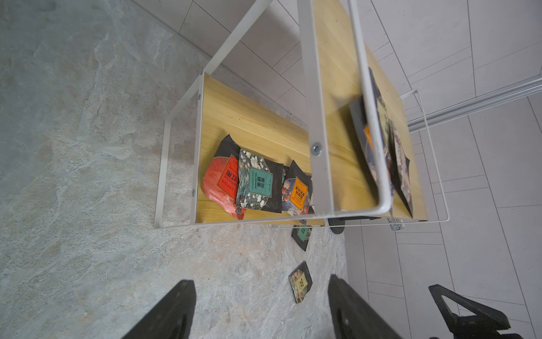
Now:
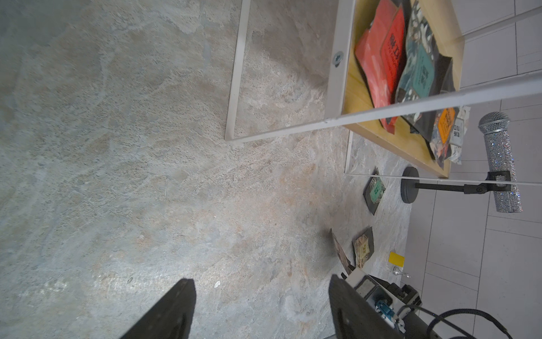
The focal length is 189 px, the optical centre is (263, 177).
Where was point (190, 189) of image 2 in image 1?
[128, 267]
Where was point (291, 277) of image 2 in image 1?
[230, 323]
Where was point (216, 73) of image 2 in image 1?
[146, 178]
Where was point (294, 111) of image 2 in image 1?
hidden
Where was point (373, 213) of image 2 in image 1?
[304, 250]
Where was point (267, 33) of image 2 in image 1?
[186, 142]
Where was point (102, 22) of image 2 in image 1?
[59, 168]
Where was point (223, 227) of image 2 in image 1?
[159, 292]
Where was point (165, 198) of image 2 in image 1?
[106, 279]
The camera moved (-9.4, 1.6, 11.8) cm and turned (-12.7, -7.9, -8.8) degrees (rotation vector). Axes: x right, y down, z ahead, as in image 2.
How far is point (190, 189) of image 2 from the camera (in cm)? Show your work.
In image 1: (128, 267)
Lens distortion: small, but non-square pixels can throw off triangulation
Depth ≈ 22.4 cm
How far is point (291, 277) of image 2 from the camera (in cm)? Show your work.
In image 1: (230, 323)
Lens distortion: small, but non-square pixels can throw off triangulation
Depth ≈ 33.0 cm
